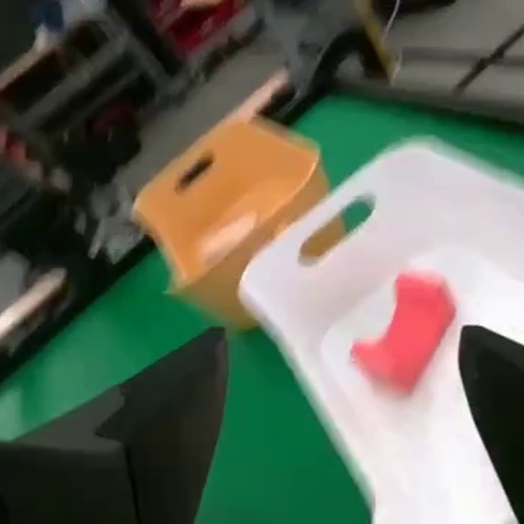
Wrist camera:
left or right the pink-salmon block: right
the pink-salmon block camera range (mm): 268
